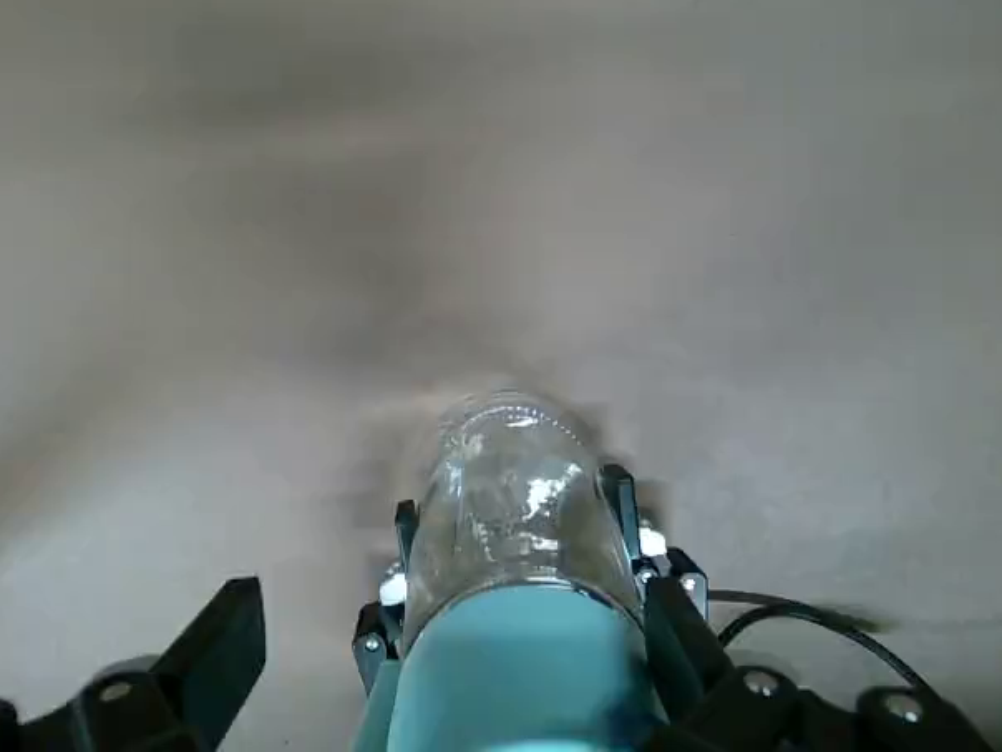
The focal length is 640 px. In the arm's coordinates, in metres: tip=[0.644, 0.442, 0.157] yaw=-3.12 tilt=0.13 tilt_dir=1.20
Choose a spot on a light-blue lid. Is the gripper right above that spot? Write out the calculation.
Light-blue lid: at (516, 671)
Where the gripper would land: (487, 420)
Error right in the image ≈ 0.015 m
Error up in the image ≈ -0.008 m
Image right, in the arm's axes = (cos(yaw), sin(yaw)) = (cos(-3.12), sin(-3.12)) = (-1.000, -0.022)
Image up, in the arm's axes = (-sin(yaw), cos(yaw)) = (0.022, -1.000)
Move = error right * image right + error up * image up = 0.015 * (-1.000, -0.022) + (-0.008) * (0.022, -1.000) = (-0.015, 0.008) m
Goal = tip + move = (0.644, 0.442) + (-0.015, 0.008) = (0.629, 0.450) m
Length of the move = sqrt((-0.015)^2 + 0.008^2) = 0.017 m
Lined up (within 0.02 m)? 0.017 < 0.02, so yes
